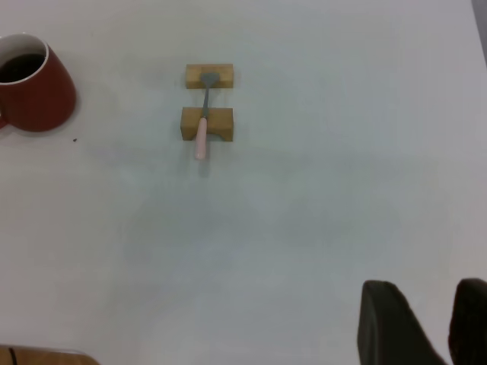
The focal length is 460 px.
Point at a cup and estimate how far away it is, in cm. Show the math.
Position in the image: (36, 94)
Opposite edges: (38, 38), (38, 131)
Size in pixels = 131 − 38 = 93 px
True size ≈ 10.8 cm
Distance = focal length × true size / size in pixels = 460 × 10.8 / 93 = 53.4 cm
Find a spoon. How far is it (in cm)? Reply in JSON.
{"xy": [202, 125], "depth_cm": 53.0}
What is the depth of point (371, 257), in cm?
49.2
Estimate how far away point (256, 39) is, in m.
0.65
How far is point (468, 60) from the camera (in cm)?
63.1
